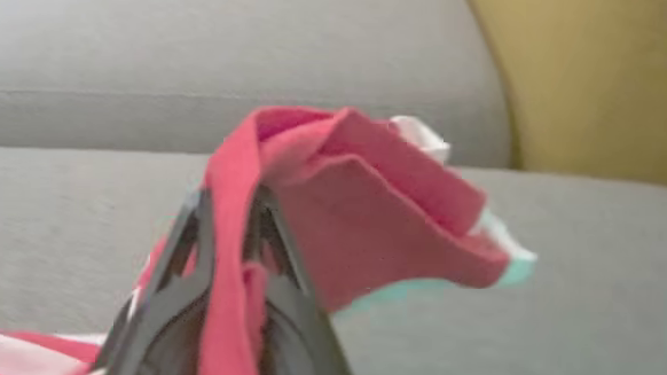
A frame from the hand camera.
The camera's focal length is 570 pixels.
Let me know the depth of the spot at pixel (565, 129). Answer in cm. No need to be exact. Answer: 49 centimetres
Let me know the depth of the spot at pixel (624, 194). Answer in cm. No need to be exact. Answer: 38 centimetres
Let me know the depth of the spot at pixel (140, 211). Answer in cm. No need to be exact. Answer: 30 centimetres
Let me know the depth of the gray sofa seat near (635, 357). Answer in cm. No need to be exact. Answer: 27 centimetres
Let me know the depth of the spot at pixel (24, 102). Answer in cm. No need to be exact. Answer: 46 centimetres
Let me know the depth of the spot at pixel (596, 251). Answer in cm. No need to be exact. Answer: 32 centimetres
